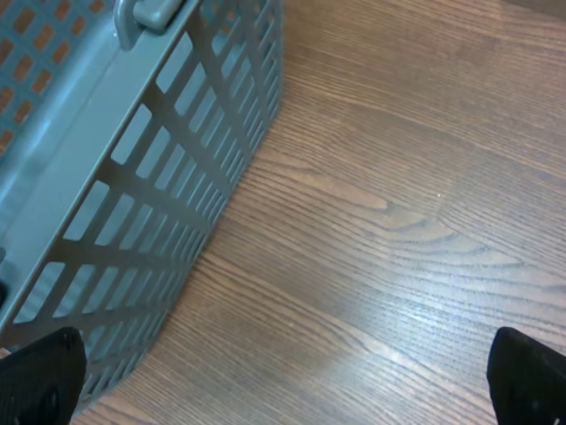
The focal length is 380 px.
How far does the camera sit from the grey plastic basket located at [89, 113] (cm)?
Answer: about 13cm
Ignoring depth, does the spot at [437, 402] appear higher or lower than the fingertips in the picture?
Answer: lower
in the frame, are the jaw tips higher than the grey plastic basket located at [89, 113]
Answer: no
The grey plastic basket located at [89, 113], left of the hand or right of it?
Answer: left
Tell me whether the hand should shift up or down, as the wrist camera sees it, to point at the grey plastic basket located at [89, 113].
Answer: up
